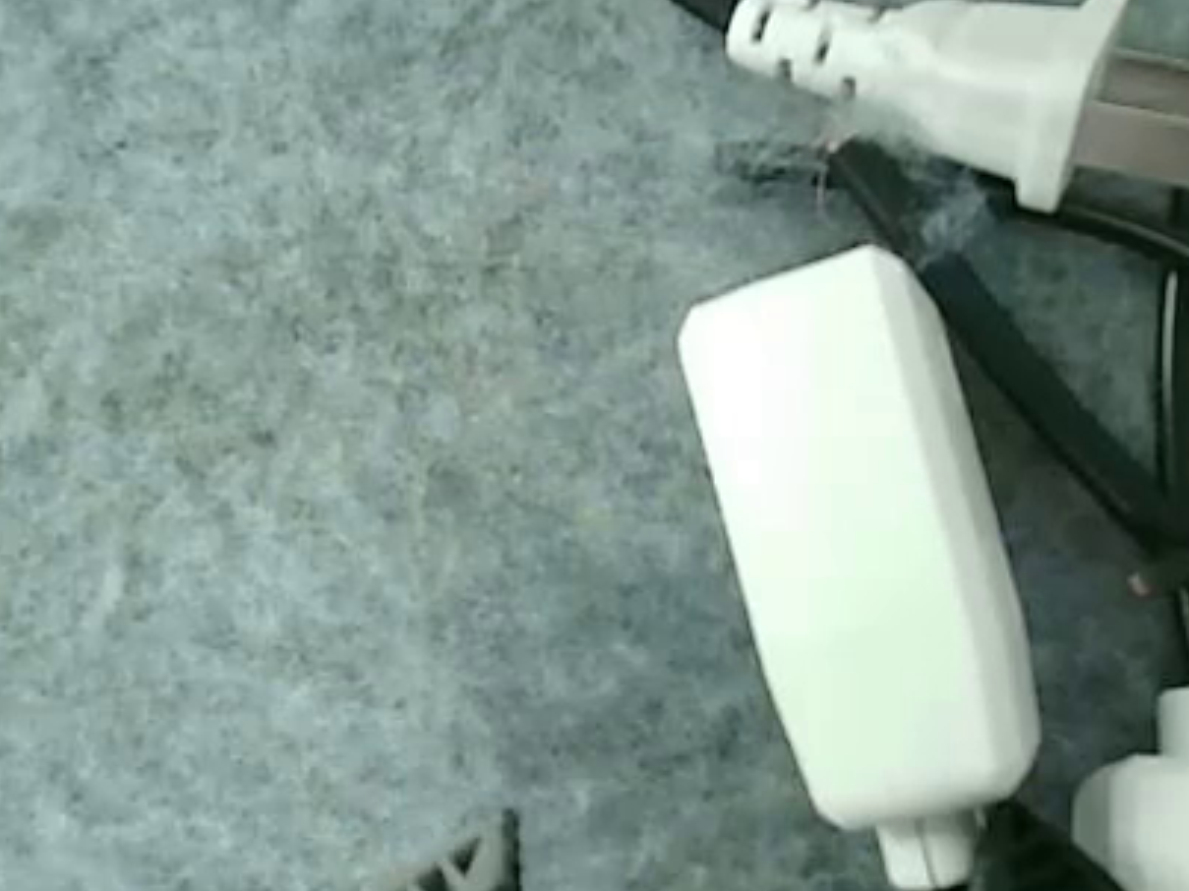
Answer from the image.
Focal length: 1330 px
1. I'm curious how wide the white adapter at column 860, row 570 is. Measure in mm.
24 mm.
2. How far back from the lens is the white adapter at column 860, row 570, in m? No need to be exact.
0.12 m.
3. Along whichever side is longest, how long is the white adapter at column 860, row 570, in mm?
59 mm.
